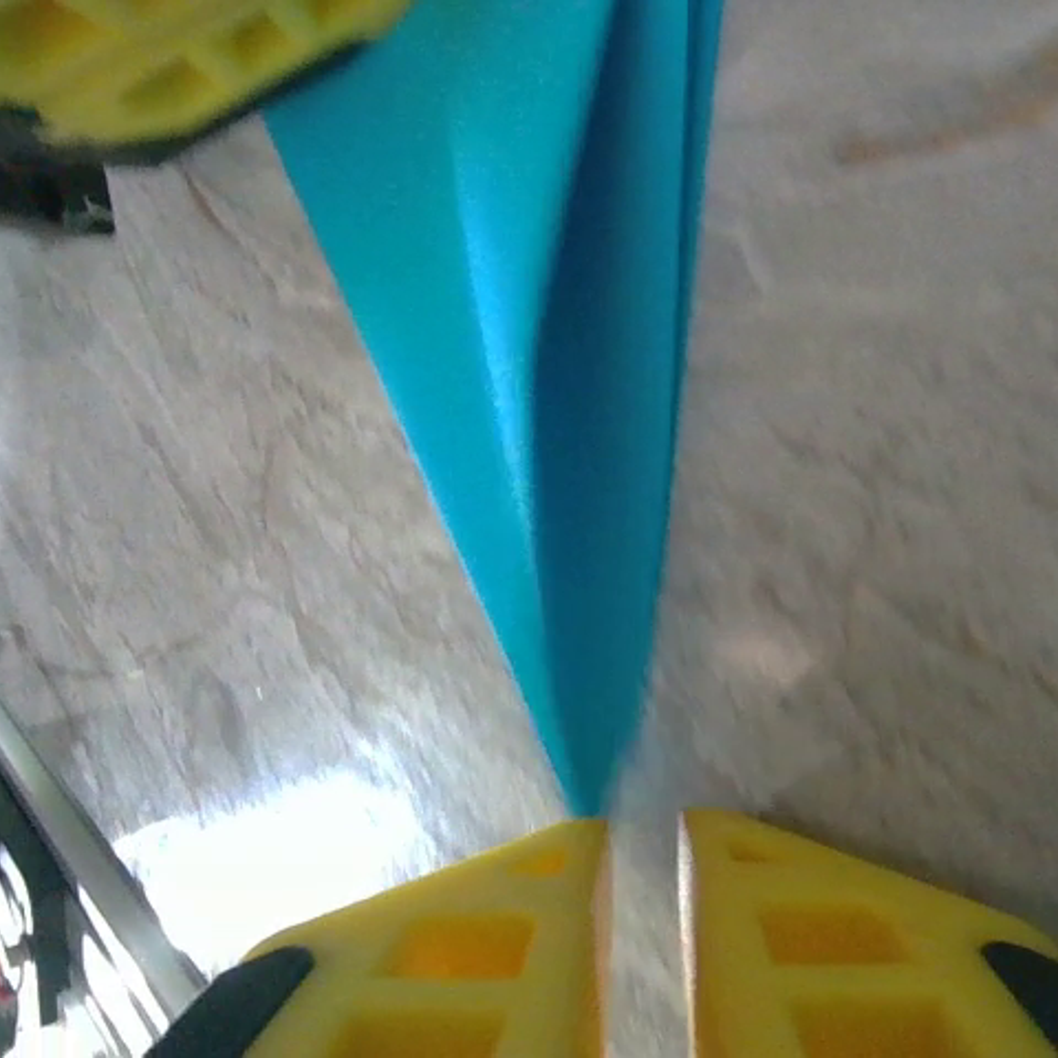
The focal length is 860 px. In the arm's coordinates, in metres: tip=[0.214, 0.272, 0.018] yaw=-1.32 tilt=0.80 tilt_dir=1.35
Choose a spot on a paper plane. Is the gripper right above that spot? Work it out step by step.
Paper plane: at (591, 441)
Where the gripper would land: (679, 838)
Offset right in the picture ≈ -0.007 m
Offset up in the picture ≈ 0.045 m
Picture right, in the arm's axes = (cos(yaw), sin(yaw)) = (cos(-1.32), sin(-1.32)) = (0.248, -0.969)
Picture up, in the arm's axes = (-sin(yaw), cos(yaw)) = (0.969, 0.248)
Move = offset right × picture right + offset up × picture up = -0.007 × (0.248, -0.969) + 0.045 × (0.969, 0.248) = (0.042, 0.018) m
Goal = tip + move = (0.214, 0.272) + (0.042, 0.018) = (0.256, 0.290) m
Distance to move = √(0.042² + 0.018²) = 0.046 m
Lined up (within 0.02 m)? 0.046 ≥ 0.02, so no
